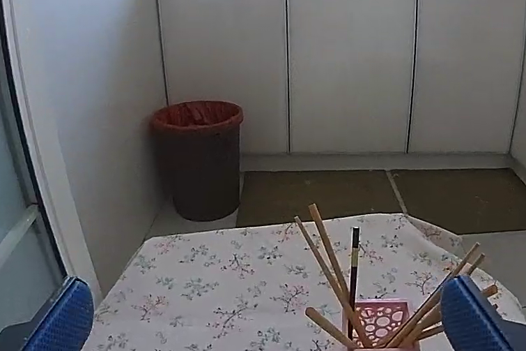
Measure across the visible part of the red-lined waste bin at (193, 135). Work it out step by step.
Actual size ≈ 36.9 cm
Edges: (196, 100), (196, 220)
Apparent size = 220 − 100 = 120 px
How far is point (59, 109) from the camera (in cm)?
71.7
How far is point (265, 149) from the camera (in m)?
1.456
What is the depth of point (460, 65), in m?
1.279
